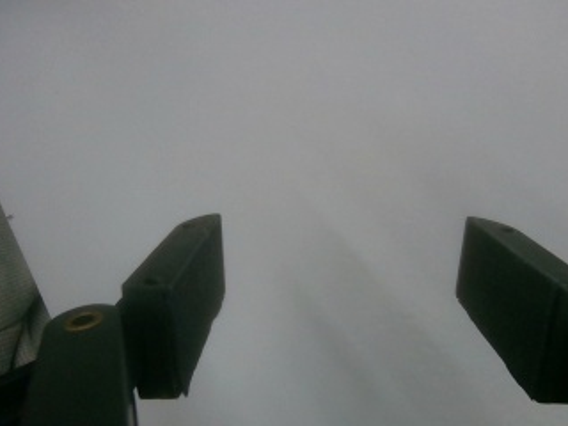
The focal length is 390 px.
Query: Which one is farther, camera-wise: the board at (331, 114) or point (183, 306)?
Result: The board at (331, 114).
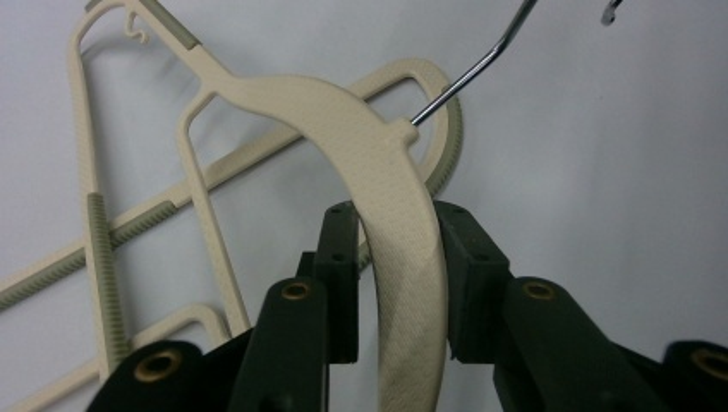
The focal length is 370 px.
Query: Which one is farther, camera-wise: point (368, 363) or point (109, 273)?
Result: Point (109, 273).
